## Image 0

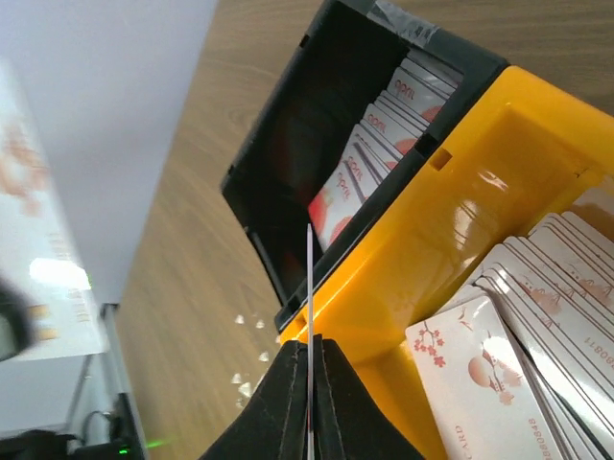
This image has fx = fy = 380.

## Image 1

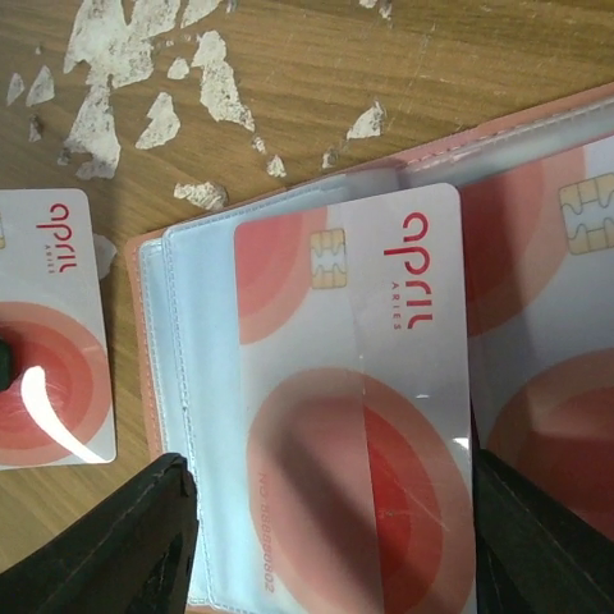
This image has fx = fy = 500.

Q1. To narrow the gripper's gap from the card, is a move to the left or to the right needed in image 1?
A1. Left.

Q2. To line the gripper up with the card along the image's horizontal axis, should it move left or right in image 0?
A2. Right.

